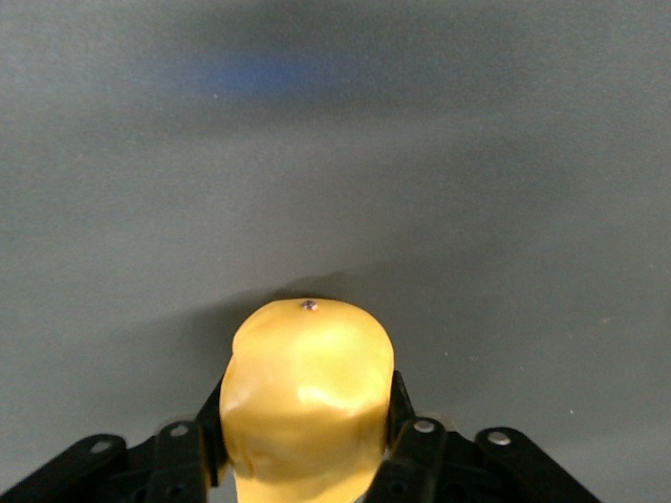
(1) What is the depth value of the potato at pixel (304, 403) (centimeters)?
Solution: 11.8 centimeters
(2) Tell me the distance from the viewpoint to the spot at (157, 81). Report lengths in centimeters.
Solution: 10.4 centimeters
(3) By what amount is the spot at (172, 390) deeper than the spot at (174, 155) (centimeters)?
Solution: 4.8 centimeters
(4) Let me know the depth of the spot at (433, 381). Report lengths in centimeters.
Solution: 18.0 centimeters
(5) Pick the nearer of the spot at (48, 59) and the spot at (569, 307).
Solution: the spot at (48, 59)
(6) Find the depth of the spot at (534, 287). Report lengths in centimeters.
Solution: 15.8 centimeters
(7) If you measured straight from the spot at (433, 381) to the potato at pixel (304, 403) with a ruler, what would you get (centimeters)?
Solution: 8.2 centimeters
